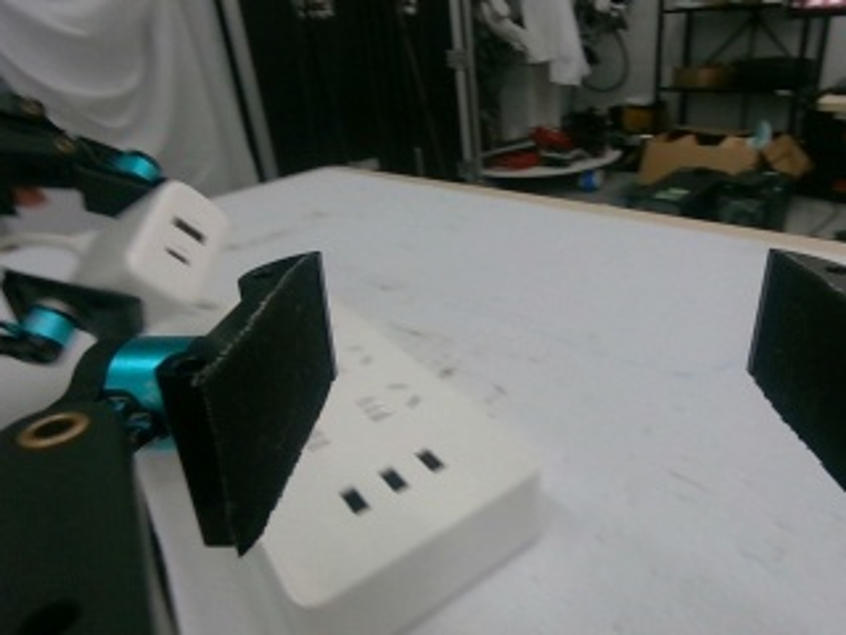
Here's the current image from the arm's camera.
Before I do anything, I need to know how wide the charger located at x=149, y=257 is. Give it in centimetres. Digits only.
4
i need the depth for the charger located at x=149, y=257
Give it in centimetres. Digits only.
19
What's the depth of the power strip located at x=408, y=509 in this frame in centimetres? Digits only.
18
